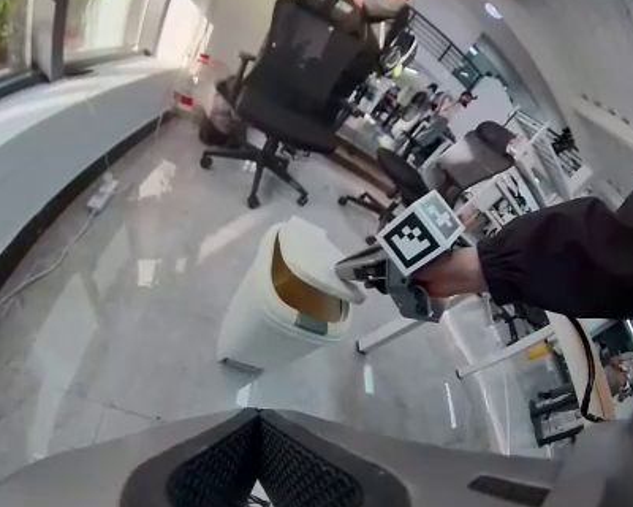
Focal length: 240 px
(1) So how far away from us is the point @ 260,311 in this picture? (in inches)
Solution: approx. 16.1 inches
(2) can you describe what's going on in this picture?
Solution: a person in a dark sleeve holds a gripper device with a black and white marker cube at the lid of a white trash can, with office chairs and desks in the background.
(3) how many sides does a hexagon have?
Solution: a hexagon has six sides.
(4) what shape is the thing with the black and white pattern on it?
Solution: a cube
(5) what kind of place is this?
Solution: a bright office with a shiny tiled floor
